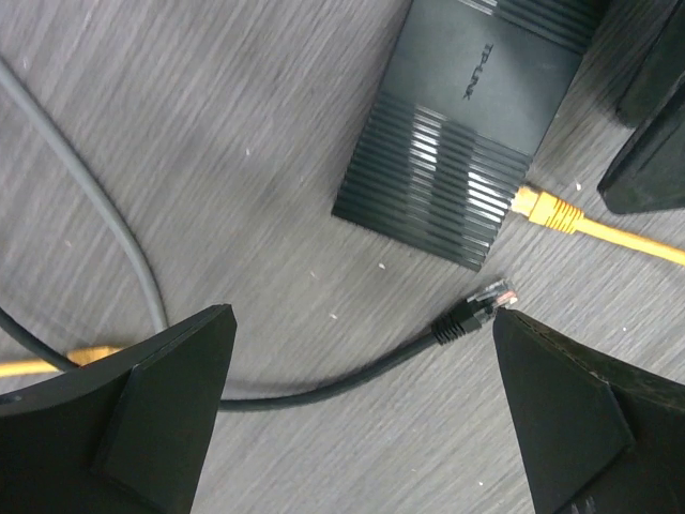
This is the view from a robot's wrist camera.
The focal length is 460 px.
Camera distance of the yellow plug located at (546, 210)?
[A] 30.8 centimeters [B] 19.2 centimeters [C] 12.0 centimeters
[B] 19.2 centimeters
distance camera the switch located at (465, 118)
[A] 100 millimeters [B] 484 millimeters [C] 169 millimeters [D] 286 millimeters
[C] 169 millimeters
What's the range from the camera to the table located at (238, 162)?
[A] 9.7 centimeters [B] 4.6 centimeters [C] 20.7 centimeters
[C] 20.7 centimeters
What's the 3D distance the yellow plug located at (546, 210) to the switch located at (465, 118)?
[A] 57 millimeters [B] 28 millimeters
[A] 57 millimeters
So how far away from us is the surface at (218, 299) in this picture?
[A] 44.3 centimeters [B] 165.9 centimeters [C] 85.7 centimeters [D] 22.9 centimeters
[D] 22.9 centimeters
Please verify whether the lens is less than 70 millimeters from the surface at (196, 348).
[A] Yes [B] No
[B] No
